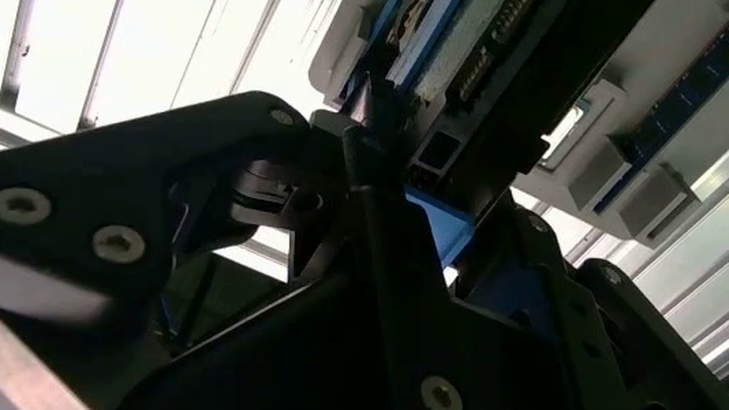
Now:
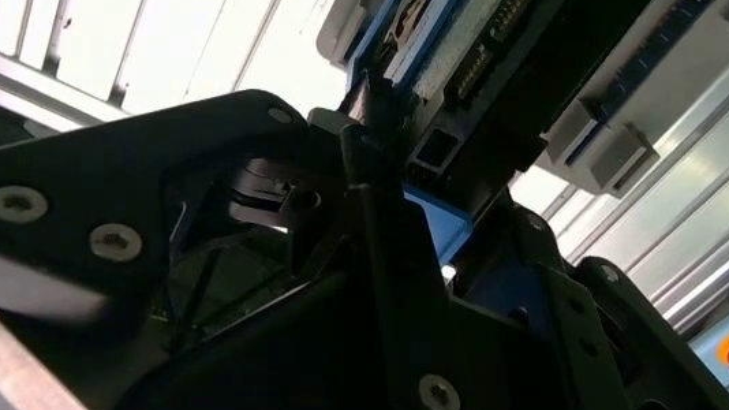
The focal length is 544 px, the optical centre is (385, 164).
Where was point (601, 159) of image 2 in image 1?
[632, 203]
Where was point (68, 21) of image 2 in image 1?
[27, 48]
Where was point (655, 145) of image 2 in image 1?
[696, 184]
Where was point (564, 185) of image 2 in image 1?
[588, 228]
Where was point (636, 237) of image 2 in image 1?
[669, 281]
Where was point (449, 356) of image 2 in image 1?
on the gripper
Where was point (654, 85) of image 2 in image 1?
[697, 120]
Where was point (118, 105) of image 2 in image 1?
hidden
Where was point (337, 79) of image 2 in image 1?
hidden
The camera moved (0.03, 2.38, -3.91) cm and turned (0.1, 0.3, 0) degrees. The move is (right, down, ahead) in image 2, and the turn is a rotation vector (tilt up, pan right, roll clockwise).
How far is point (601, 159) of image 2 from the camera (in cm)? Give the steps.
Same point in image 1: (632, 203)
Lens distortion: small
Without the rotation = (632, 203) rotated by (-0.1, -0.3, 0) degrees = (629, 204)
Disparity in y = 204 − 159 = 45 px
Pixels from centre = 204 − 164 = 40 px
Depth = (focal length × move down − pixels from centre × move ahead) ÷ disparity = (544 × 2.38 − 40 × (-3.91)) ÷ 45 = (1294.72 − (-156.4)) ÷ 45 = 1451.12 ÷ 45 = 32.2 cm
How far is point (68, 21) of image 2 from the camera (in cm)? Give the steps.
Same point in image 1: (27, 48)
Lens distortion: small
Without the rotation = (27, 48) rotated by (-0.1, -0.3, 0) degrees = (23, 49)
Disparity in x = 23 − 68 = -45 px
Pixels from centre = 23 − 385 = -362 px
Depth = (focal length × move right − pixels from centre × move ahead) ÷ disparity = (544 × 0.03 − (-362) × (-3.91)) ÷ (-45) = (16.32 − 1415.42) ÷ (-45) = -1399.1 ÷ (-45) = 31.1 cm
